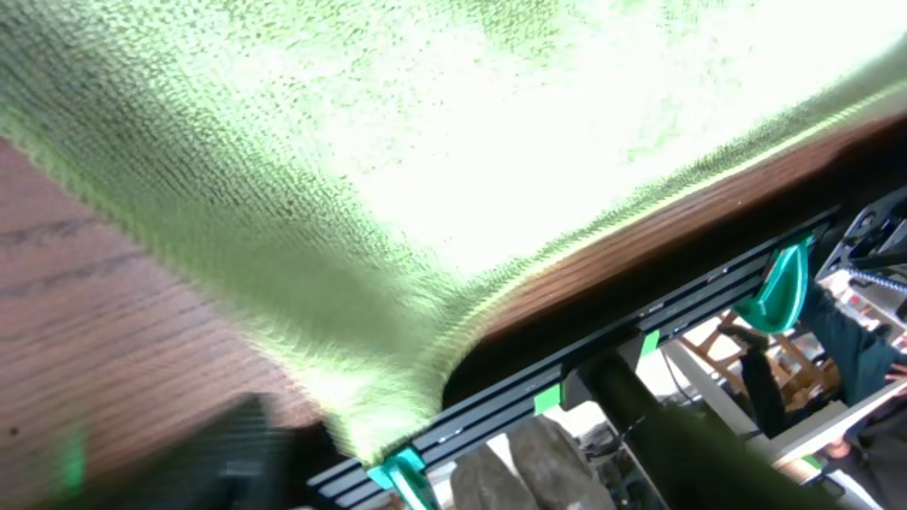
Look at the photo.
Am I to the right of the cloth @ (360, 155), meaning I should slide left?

Yes

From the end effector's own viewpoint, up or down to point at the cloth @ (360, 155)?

up

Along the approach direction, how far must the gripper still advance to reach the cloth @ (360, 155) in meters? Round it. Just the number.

0.05

